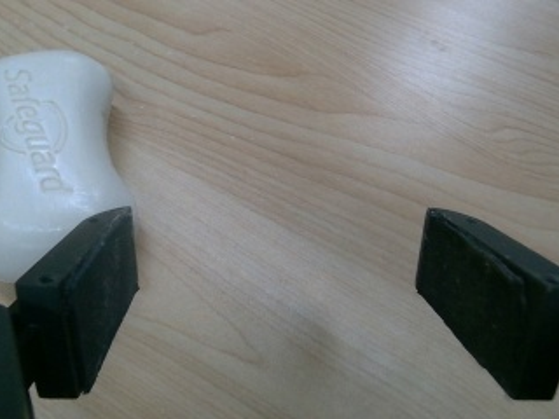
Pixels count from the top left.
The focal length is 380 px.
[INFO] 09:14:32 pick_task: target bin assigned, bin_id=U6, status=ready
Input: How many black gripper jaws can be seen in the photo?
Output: Two
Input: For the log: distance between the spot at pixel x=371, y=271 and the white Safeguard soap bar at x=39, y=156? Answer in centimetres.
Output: 12.6 cm.
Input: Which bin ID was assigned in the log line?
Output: The assigned bin ID is U6.
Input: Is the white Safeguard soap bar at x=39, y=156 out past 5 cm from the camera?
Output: Yes.
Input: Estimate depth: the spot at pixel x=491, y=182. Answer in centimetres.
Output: 18.2 cm.
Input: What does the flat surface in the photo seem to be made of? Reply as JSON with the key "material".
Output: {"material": "wood or wood-effect laminate"}
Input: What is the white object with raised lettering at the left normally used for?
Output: Washing hands and body
